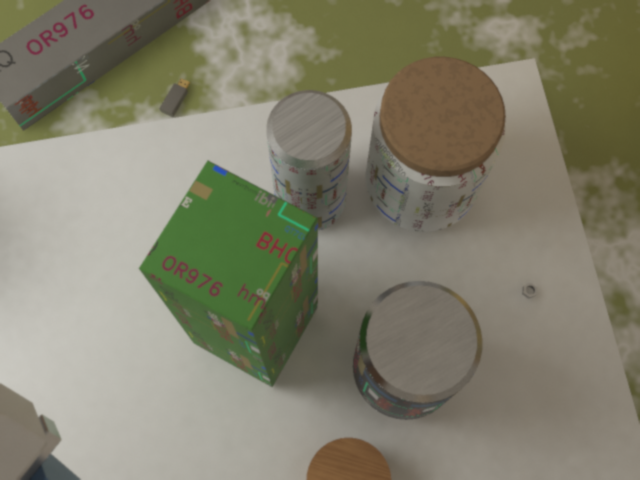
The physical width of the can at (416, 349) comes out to 7 cm.
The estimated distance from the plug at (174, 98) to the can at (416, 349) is 29 cm.
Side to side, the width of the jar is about 8 cm.
